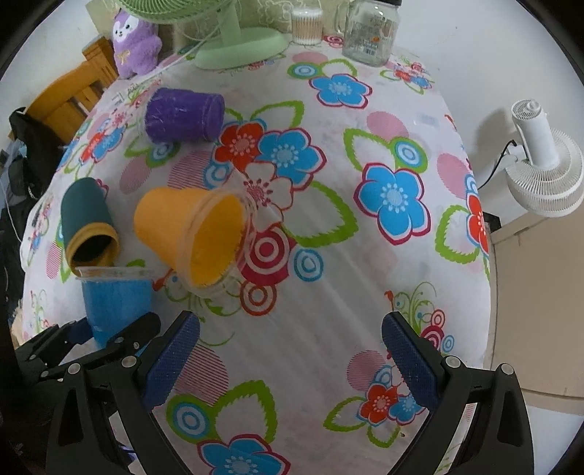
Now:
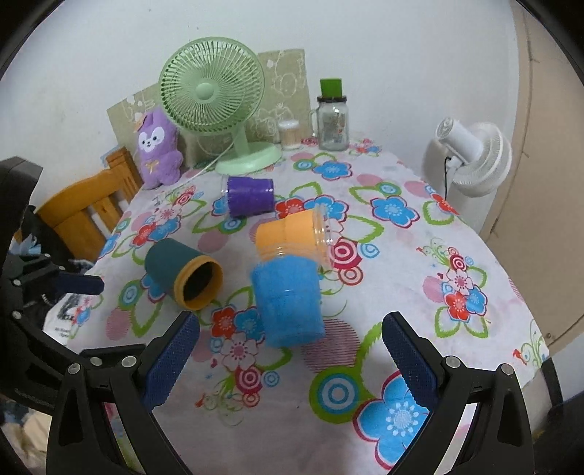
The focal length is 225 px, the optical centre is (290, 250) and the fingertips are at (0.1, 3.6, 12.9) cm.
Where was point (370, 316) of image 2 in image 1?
[252, 369]
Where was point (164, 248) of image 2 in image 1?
[75, 194]
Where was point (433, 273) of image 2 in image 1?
[382, 346]
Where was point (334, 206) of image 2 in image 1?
[302, 156]
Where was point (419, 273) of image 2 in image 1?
[360, 339]
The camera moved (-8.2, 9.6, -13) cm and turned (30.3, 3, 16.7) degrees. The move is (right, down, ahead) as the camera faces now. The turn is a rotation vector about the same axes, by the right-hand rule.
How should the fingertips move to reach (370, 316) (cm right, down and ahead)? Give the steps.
In image 1: (252, 369)
Lens distortion: large, but it mostly cancels out here
Corrected for the turn = (252, 369) rotated by (-30.3, -3, -16.7) degrees = (296, 630)
Parallax in y = 630 - 316 = 314 px
Pixels from centre = 630 - 250 = 380 px
Depth = (focal length * move down - pixels from centre * move ahead) / parallax = (225 * 9.6 - 380 * (-13)) / 314 = (2160 - (-4940)) / 314 = 7100 / 314 = 22.6 cm
Right of the camera ~ 8.7 cm
Down from the camera ~ 7.2 cm
From the fingertips = (right, down, depth) - fingertips = (8.7, 7.2, 22.6) - (0.1, 3.6, 12.9) = (8.6, 3.6, 9.7) cm
Between the fingers? no
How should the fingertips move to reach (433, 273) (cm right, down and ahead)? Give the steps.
In image 1: (382, 346)
Lens distortion: large, but it mostly cancels out here
Corrected for the turn = (382, 346) rotated by (-30.3, -3, -16.7) degrees = (462, 489)
Parallax in y = 489 - 273 = 216 px
Pixels from centre = 489 - 250 = 239 px
Depth = (focal length * move down - pixels from centre * move ahead) / parallax = (225 * 9.6 - 239 * (-13)) / 216 = (2160 - (-3107)) / 216 = 5267 / 216 = 24.4 cm
Right of the camera ~ 18.3 cm
Down from the camera ~ 2.9 cm
From the fingertips = (right, down, depth) - fingertips = (18.3, 2.9, 24.4) - (0.1, 3.6, 12.9) = (18.2, -0.7, 11.5) cm
Between the fingers? no
